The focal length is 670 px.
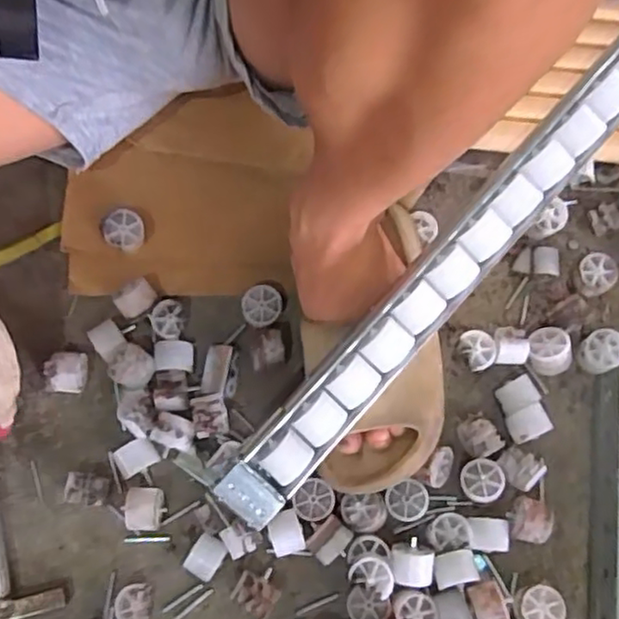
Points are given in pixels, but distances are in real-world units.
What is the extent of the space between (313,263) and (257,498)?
0.18 metres

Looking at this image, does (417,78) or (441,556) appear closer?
(417,78)

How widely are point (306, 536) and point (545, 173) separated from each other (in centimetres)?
33.2

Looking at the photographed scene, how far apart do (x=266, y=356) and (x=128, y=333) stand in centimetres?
12.7

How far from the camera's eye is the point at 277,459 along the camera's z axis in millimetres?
465

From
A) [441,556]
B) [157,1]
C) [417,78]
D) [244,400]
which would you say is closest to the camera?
[417,78]

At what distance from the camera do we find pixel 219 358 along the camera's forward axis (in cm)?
58.7

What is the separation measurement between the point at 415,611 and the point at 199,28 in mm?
461

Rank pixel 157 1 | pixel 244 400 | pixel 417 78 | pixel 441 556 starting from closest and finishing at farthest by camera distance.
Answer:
pixel 417 78, pixel 157 1, pixel 441 556, pixel 244 400

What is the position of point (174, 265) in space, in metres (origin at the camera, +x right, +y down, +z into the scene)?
(-0.125, -0.036, 0.614)

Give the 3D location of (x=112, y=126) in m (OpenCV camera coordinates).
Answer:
(-0.163, -0.146, 0.561)

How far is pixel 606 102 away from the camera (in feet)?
1.71

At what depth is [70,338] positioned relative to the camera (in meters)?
0.59

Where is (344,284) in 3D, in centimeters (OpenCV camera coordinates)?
(2.6, -1.6, 52.0)

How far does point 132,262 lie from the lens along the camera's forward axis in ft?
1.99

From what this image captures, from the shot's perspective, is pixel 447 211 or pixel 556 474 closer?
pixel 556 474

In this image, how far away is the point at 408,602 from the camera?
0.52 metres

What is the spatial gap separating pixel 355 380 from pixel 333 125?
184 mm

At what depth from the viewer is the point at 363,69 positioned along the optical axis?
0.30m

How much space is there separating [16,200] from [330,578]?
0.45 metres

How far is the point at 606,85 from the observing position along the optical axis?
0.53m

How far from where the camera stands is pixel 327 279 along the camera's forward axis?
0.51 meters
